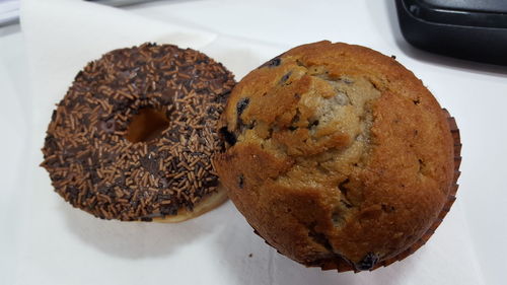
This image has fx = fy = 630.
Tell me the distance between the muffin paper liner @ 430,230 and the blueberry muffin @ 338,155. Measure in cm.
That's roughly 5.7 centimetres.
Estimate the blueberry muffin @ 338,155's real width, not how big it looks in the image. Measure in cm.
Roughly 8.7 centimetres.
Estimate how far from the lens the blueberry muffin @ 338,155 is. Measure in cm.
Looks like 21.8 centimetres.
